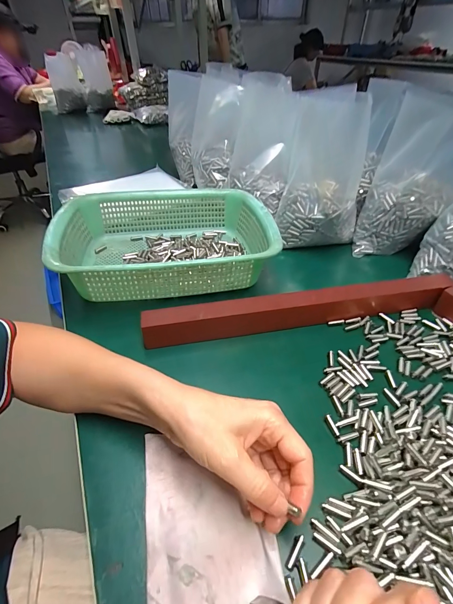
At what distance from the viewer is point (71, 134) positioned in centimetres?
133.0

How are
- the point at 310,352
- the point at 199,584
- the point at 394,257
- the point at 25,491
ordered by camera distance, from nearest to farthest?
the point at 199,584 → the point at 310,352 → the point at 394,257 → the point at 25,491

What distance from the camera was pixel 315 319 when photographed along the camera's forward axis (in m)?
0.382

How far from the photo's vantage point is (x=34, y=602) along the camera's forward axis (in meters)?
0.305

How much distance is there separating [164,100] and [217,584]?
5.223ft

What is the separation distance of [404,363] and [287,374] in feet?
0.425

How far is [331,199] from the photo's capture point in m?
0.479

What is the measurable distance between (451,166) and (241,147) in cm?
35.6

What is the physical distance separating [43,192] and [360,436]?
2693mm

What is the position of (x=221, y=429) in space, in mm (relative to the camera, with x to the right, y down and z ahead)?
(-3, 86, 205)

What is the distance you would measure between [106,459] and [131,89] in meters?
1.526

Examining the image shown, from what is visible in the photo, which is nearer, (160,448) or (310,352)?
(160,448)

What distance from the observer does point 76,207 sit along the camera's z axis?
0.463m

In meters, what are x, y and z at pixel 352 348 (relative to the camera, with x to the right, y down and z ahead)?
(0.146, 0.054, 0.350)

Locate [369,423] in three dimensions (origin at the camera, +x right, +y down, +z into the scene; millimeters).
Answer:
(133, 113, 279)

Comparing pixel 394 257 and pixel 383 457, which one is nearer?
pixel 383 457

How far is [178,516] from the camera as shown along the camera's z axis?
0.726ft

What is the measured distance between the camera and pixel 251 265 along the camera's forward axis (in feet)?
1.283

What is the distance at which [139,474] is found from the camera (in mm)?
250

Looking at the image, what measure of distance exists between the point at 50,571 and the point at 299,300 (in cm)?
41.3

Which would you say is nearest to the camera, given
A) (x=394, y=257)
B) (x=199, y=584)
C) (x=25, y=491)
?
(x=199, y=584)

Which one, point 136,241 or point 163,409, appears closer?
point 163,409

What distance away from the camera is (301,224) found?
1.602ft
